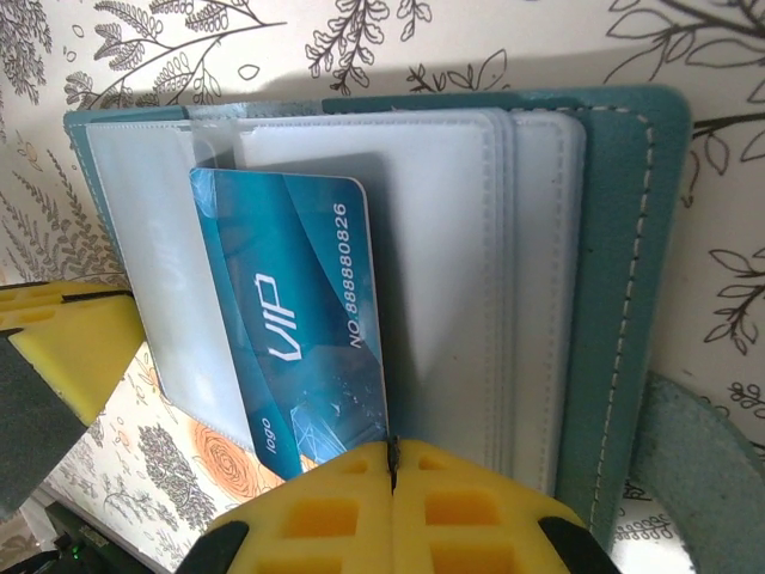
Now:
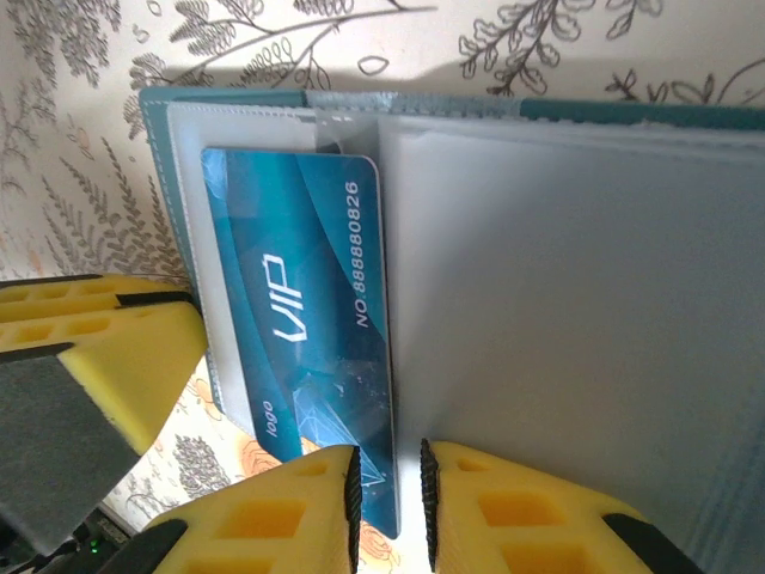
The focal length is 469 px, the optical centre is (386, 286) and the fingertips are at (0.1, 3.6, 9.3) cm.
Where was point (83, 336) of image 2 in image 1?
[31, 323]
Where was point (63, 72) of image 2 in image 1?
[9, 92]
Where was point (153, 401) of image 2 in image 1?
[97, 381]
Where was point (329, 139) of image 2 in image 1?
[202, 142]
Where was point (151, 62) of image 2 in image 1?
[81, 79]
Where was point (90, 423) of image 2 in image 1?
[40, 397]
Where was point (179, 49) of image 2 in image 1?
[102, 66]
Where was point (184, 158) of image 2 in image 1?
[104, 171]
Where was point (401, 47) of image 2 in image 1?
[266, 55]
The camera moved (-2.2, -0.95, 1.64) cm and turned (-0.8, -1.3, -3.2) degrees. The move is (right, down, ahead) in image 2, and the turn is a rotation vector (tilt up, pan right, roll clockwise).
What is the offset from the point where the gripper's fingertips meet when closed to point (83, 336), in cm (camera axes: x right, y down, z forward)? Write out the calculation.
Same point in image 1: (31, 323)
Lens distortion: small
Without the rotation = (31, 323) rotated by (0.8, 1.3, 3.2) degrees = (46, 297)
Parallax in y = 297 - 336 = -39 px
Pixels from centre = 297 - 286 = 11 px
Depth = (focal length * move down - pixels from centre * move ahead) / parallax = (469 * (-0.95) - 11 * 1.64) / (-39) = (-445.55 - 18.04) / (-39) = -463.59 / (-39) = 11.9 cm
Right of the camera = (x - centre x) * depth / focal length = (83 - 386) * 11.9 / 469 = -7.7 cm
Down from the camera = (y - centre y) * depth / focal length = (336 - 286) * 11.9 / 469 = 1.3 cm
From the fingertips = (right, down, depth) - fingertips = (-7.7, 1.3, 11.9) - (0.1, 3.6, 9.3) = (-7.8, -2.3, 2.6) cm
Between the fingers? no
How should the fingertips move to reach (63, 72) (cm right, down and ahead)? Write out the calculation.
Same point in image 1: (9, 92)
Lens distortion: small
Without the rotation = (9, 92) rotated by (0.8, 1.3, 3.2) degrees = (35, 67)
Parallax in x = 35 - 63 = -28 px
Pixels from centre = 35 - 386 = -351 px
Depth = (focal length * move right - pixels from centre * move ahead) / parallax = (469 * (-2.2) - (-351) * 1.64) / (-28) = (-1031.8 - (-575.64)) / (-28) = -456.16 / (-28) = 16.3 cm
Right of the camera ≈ -11.4 cm
Down from the camera ≈ -7.5 cm
From the fingertips = (right, down, depth) - fingertips = (-11.4, -7.5, 16.3) - (0.1, 3.6, 9.3) = (-11.5, -11.1, 7.0) cm
Between the fingers? no
